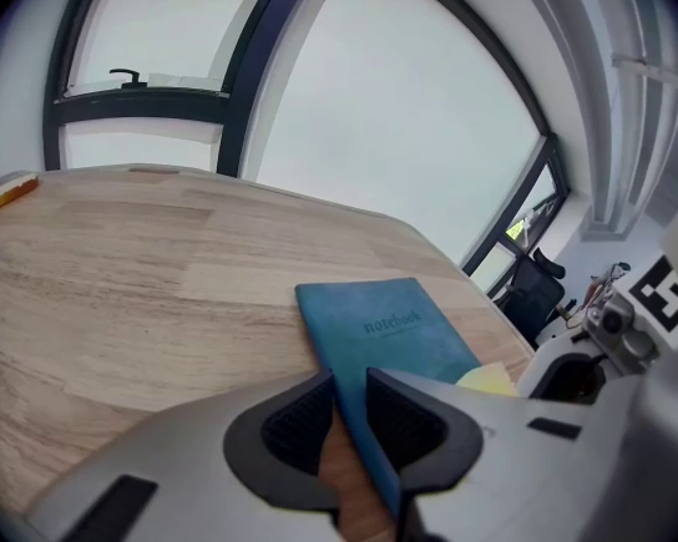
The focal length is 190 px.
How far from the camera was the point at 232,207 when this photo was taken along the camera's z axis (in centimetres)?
24.4

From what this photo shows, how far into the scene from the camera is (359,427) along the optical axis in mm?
85

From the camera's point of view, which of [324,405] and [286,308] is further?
[286,308]

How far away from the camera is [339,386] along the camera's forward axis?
110mm

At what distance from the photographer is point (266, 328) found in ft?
0.404

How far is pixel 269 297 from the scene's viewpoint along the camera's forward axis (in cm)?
14.6

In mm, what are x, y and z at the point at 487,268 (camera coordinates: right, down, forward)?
(1352, -31, 1435)

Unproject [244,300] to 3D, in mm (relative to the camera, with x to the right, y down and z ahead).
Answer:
(-72, 22, 134)

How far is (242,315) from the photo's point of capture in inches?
4.85

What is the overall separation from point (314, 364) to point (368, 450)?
0.061 meters

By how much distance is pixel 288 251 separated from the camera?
20.8cm

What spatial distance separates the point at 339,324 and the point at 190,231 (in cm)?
18.4

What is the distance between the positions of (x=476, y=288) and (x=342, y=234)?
31.7 cm

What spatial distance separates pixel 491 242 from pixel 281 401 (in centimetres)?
161.7

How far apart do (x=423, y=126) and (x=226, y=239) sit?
93.3 centimetres

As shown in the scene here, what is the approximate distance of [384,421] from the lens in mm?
81

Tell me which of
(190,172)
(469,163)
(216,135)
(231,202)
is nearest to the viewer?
(231,202)

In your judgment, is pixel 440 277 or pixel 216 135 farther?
pixel 216 135

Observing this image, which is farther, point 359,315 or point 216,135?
point 216,135

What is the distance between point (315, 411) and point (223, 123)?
0.753 metres

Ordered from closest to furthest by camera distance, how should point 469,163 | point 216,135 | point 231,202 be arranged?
point 231,202 → point 216,135 → point 469,163

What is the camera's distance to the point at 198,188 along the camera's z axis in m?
0.258

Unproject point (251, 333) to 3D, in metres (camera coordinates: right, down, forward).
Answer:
(-0.059, 0.041, 0.115)
